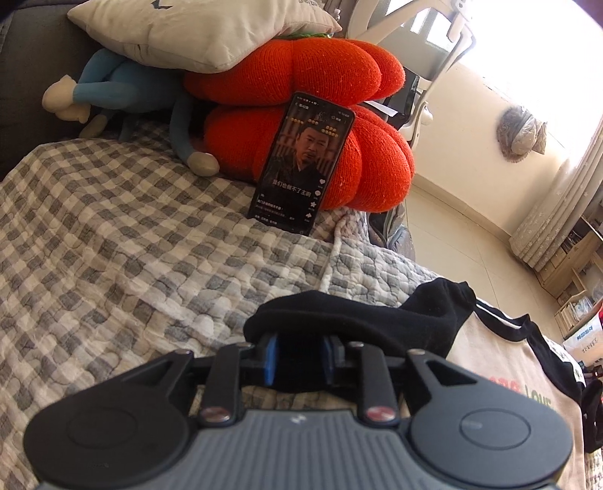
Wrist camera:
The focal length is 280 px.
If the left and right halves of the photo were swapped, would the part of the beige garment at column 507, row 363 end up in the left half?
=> yes
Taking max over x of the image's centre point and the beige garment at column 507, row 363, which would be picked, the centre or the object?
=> the object
